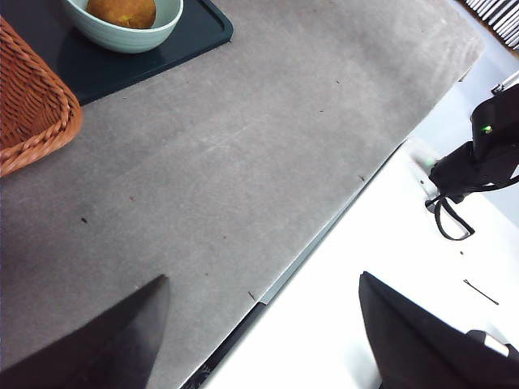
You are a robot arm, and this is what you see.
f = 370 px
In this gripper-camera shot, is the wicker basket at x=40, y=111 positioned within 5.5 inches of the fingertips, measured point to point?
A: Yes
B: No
B
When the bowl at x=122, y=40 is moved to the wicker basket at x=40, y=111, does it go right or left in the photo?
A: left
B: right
A
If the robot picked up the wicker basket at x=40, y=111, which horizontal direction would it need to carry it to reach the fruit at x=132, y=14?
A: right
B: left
A
